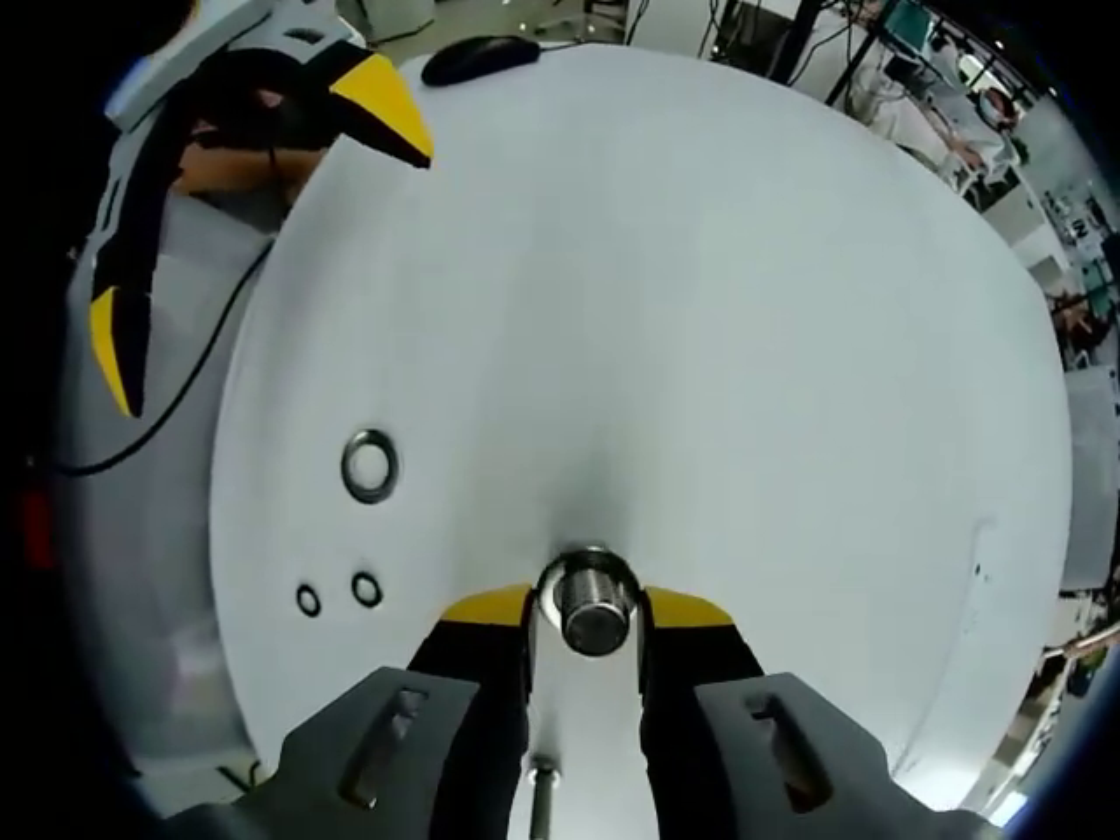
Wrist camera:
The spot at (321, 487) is 0cm above the table.
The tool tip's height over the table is 3cm.
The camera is 16cm above the table.
